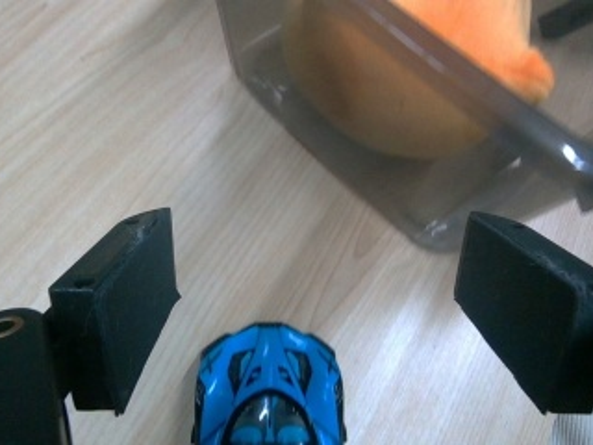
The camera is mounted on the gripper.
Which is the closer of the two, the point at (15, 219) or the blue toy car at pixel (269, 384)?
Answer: the blue toy car at pixel (269, 384)
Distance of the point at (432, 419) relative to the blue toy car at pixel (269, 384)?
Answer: 8.6 centimetres
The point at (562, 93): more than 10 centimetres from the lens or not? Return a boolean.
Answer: true
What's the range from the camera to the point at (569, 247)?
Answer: 24.1 centimetres
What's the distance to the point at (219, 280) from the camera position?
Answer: 21.9 centimetres
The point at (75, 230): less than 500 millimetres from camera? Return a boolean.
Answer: true
